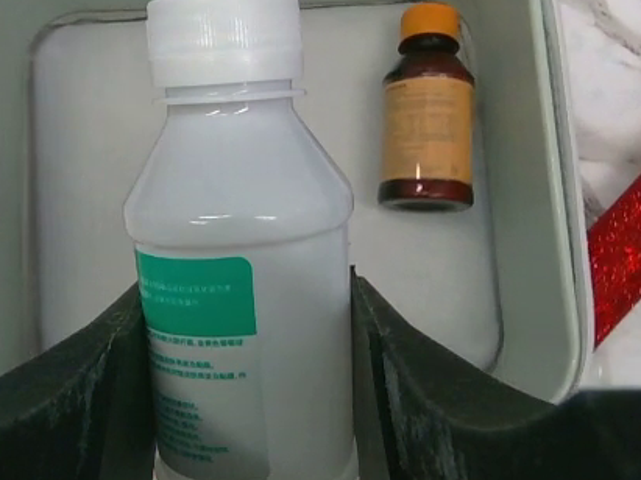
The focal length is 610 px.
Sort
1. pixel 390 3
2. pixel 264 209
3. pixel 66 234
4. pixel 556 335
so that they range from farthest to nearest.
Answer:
pixel 390 3
pixel 66 234
pixel 556 335
pixel 264 209

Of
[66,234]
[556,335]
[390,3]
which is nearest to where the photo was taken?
[556,335]

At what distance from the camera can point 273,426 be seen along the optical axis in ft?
0.36

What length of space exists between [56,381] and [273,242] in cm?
3.9

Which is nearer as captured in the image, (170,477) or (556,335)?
(170,477)

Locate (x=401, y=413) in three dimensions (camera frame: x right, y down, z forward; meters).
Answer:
(0.010, 0.022, 0.079)

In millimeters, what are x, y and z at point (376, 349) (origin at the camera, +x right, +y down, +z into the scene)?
(9, 17, 99)

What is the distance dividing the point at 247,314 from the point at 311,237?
17 mm

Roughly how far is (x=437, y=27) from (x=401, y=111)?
47mm

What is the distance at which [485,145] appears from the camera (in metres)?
0.32

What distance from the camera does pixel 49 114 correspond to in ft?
1.02

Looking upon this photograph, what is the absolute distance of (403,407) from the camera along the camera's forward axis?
78 mm

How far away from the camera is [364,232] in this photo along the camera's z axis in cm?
31.7

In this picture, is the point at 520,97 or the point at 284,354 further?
the point at 520,97

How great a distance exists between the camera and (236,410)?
0.11 m

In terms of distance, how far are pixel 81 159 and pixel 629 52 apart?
1.002 ft

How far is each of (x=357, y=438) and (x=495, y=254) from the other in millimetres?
215

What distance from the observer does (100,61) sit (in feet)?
1.03

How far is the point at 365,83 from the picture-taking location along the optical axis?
1.062ft

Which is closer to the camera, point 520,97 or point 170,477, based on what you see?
point 170,477

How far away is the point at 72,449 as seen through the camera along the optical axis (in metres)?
0.08

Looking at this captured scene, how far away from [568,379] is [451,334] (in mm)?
78

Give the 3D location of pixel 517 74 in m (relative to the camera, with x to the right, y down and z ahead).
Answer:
(0.088, -0.074, 0.275)
